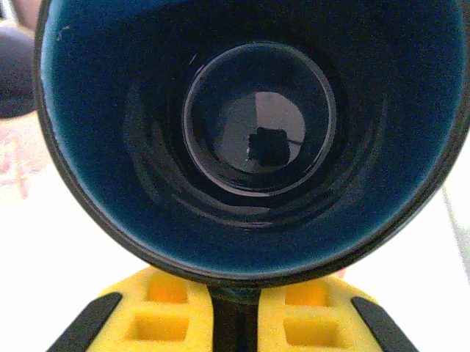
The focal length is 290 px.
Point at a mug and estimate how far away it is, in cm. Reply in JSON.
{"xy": [258, 140], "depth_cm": 13.6}
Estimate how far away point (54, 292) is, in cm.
27.5
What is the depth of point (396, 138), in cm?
7.9
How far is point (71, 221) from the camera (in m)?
0.299
